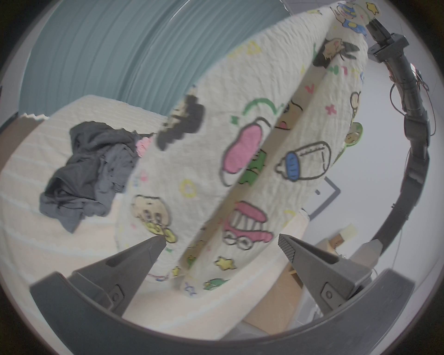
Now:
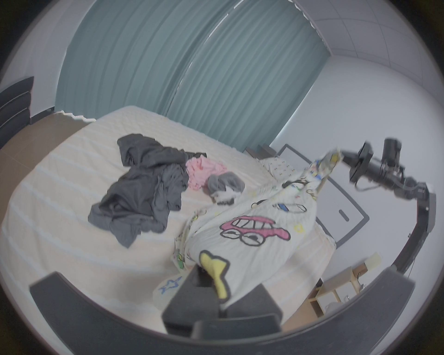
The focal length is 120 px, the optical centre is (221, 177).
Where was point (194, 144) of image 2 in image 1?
[153, 126]
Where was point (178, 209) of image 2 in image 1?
[124, 189]
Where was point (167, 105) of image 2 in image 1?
[126, 91]
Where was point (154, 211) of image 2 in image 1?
[96, 193]
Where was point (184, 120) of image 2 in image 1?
[146, 104]
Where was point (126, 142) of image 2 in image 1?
[76, 129]
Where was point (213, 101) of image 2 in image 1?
[176, 83]
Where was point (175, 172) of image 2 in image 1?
[120, 153]
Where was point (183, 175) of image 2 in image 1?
[132, 156]
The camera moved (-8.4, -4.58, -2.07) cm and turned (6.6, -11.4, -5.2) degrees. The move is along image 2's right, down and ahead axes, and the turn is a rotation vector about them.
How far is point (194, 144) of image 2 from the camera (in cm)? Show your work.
In image 1: (153, 126)
Lens distortion: too large to triangulate
Depth by eye ≈ 83.2 cm
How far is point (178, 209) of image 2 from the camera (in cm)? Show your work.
In image 1: (124, 189)
Lens distortion: too large to triangulate
Depth by eye ≈ 34.9 cm
